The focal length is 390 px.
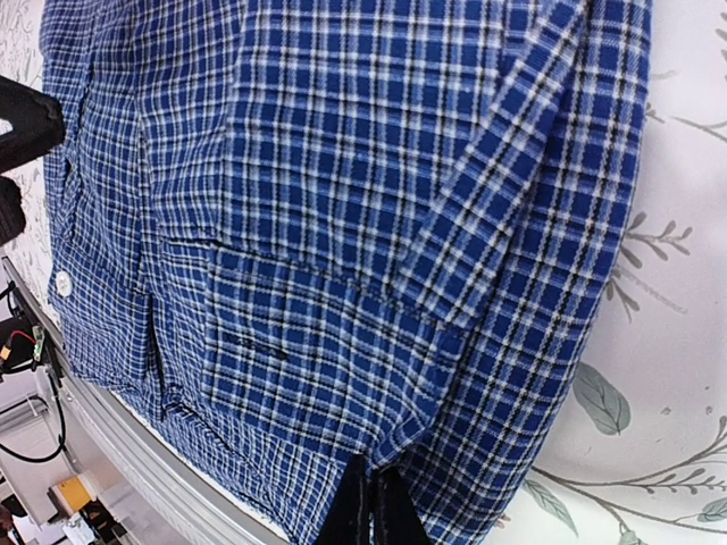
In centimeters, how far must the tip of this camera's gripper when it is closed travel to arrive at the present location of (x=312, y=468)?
3.0

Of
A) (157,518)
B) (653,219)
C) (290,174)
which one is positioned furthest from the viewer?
(157,518)

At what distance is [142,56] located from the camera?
102mm

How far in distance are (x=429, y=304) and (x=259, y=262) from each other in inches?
1.65

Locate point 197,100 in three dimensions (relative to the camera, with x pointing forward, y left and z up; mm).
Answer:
(96, 48, 49)

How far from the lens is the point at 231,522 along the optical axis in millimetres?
202

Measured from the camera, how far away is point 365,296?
8.2cm

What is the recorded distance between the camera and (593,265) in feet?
0.199

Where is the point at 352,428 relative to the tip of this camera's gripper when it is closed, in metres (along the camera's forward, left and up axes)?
(0.001, 0.005, 0.012)

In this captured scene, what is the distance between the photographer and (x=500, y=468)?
0.252 ft

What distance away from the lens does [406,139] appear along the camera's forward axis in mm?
70

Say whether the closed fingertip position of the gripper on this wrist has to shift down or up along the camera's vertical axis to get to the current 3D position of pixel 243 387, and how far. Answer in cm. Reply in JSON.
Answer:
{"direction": "up", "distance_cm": 2.1}

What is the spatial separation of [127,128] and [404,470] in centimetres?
14.1

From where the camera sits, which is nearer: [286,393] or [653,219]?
[653,219]

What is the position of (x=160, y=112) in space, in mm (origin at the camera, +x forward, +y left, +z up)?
(103, 65, 50)

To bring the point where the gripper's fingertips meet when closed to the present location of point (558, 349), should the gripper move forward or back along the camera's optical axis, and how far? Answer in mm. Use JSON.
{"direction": "back", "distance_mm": 27}

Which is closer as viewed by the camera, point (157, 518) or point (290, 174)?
point (290, 174)

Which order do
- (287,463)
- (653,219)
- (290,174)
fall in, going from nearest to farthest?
(653,219), (290,174), (287,463)

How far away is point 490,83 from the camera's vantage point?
0.060m

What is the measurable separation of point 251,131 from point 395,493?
0.279ft

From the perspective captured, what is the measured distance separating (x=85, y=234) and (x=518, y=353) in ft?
0.580

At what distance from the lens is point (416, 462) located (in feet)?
0.292

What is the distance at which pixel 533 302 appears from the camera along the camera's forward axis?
0.067m

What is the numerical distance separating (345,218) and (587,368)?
6.4cm

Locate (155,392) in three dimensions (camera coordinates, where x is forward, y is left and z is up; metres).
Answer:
(0.174, 0.109, -0.063)

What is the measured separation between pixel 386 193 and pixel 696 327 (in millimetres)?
73

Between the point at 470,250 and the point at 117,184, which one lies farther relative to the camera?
the point at 117,184
